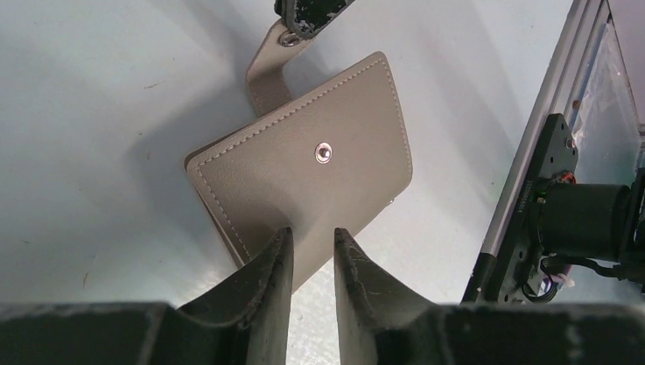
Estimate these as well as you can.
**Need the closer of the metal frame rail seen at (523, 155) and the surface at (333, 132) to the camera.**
the surface at (333, 132)

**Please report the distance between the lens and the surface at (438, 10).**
25.3 cm

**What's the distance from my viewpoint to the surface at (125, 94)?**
13.4 cm

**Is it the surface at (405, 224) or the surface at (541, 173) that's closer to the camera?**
the surface at (405, 224)

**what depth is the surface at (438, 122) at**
25.7 cm

